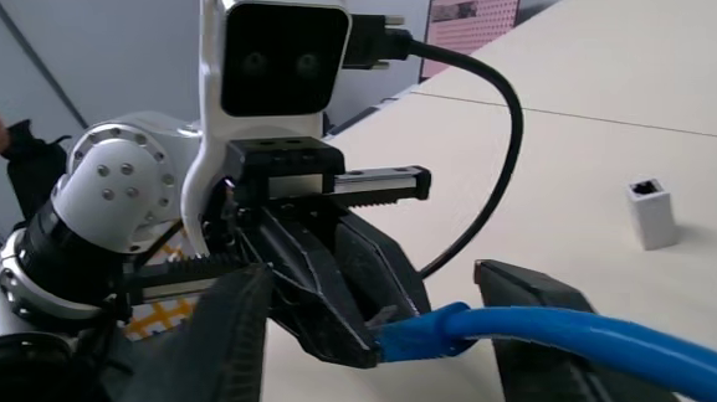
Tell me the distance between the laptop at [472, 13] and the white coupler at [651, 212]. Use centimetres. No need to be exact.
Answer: My estimate is 78 centimetres.
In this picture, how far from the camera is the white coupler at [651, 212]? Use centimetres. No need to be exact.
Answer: About 24 centimetres from the camera.
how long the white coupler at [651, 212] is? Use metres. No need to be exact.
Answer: Around 0.04 metres, longest side.
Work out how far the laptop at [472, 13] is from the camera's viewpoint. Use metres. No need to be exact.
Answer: The depth is 0.90 metres.
